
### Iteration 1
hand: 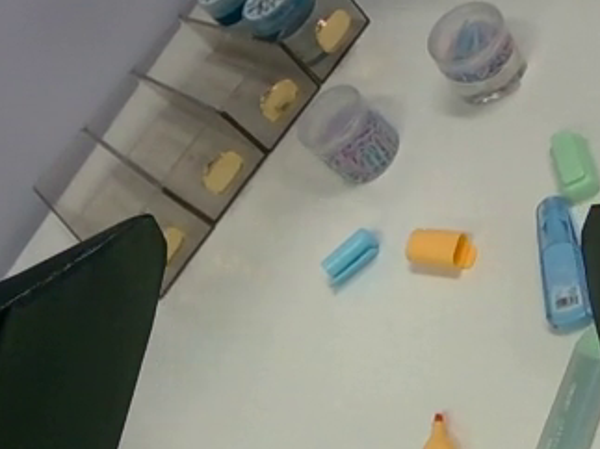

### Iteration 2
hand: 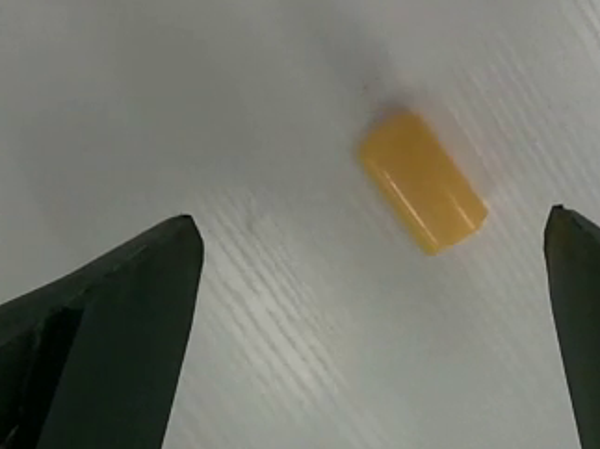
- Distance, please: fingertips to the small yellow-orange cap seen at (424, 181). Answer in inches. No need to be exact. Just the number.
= 3
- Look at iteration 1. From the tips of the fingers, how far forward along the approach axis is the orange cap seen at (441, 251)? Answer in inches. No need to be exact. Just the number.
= 6
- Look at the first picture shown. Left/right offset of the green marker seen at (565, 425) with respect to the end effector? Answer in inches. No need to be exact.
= right: 4
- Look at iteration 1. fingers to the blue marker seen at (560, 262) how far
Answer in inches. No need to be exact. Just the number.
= 11
